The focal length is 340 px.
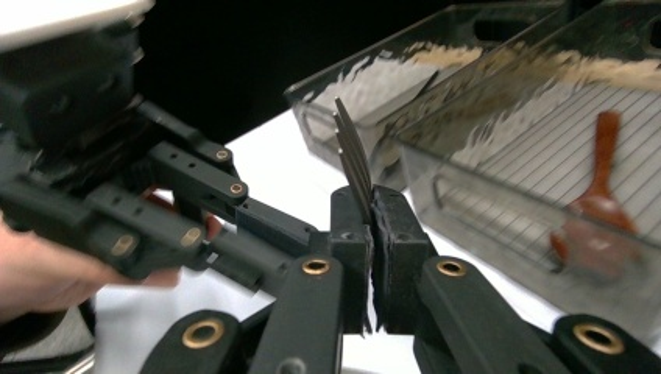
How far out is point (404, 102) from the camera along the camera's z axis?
430 mm

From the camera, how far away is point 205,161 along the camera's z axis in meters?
0.165

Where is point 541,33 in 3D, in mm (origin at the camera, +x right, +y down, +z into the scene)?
(198, -144, 315)

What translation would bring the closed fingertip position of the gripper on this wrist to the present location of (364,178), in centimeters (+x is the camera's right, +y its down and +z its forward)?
(0.2, -0.9, -0.3)

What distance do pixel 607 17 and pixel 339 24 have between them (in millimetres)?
724

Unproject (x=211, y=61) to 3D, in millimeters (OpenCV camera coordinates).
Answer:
(-258, -272, 733)

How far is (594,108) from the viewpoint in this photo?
0.305 meters

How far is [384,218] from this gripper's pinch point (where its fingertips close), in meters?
0.024

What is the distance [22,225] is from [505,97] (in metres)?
0.314

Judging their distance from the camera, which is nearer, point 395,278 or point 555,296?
point 395,278

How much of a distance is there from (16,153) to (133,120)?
46mm

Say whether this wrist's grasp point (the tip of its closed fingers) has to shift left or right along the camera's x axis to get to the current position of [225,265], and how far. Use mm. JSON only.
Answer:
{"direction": "left", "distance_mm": 50}

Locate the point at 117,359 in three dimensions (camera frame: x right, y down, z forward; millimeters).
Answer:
(-162, 132, 257)

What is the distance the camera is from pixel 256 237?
0.145m

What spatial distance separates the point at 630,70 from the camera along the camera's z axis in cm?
31.1

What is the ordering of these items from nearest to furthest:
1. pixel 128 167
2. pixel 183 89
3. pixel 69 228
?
pixel 69 228
pixel 128 167
pixel 183 89

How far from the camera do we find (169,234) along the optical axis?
0.127 meters

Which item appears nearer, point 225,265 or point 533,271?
point 225,265

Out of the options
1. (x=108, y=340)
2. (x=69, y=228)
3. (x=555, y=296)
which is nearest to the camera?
(x=69, y=228)

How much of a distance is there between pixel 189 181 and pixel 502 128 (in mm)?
258

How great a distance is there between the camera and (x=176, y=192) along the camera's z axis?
6.49 inches

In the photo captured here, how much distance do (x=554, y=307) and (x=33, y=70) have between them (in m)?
0.259

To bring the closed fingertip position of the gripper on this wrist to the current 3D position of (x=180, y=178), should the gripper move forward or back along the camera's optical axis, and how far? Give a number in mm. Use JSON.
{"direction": "forward", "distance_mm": 45}

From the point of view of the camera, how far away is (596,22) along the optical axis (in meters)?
0.304

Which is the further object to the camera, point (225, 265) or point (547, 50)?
point (547, 50)

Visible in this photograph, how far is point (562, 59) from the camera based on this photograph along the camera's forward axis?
29.9 cm

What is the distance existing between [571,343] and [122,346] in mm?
309
